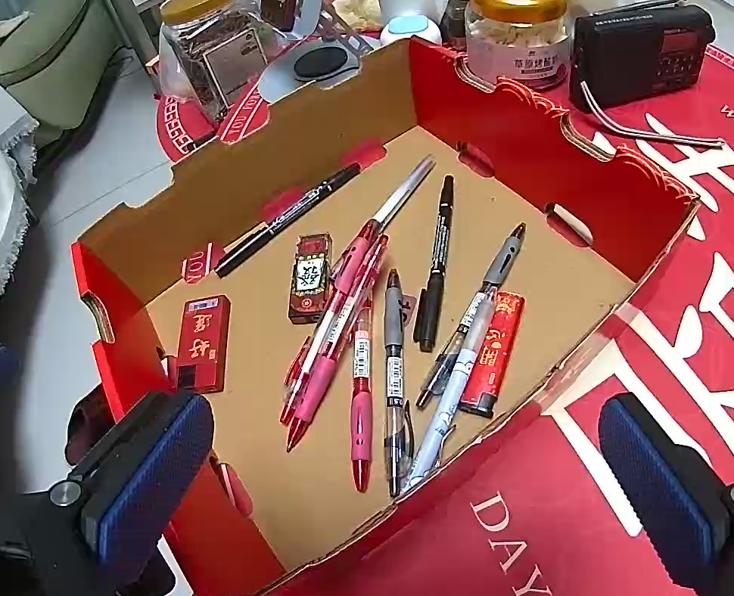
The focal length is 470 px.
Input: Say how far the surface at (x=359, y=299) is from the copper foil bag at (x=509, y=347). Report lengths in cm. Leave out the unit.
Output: no copper foil bag in view
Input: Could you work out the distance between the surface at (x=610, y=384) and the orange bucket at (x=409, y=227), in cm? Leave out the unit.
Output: can't see any orange bucket
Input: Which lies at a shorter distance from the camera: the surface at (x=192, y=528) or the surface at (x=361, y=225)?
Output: surface at (x=192, y=528)
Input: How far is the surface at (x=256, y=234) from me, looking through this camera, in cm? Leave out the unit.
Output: 34.2
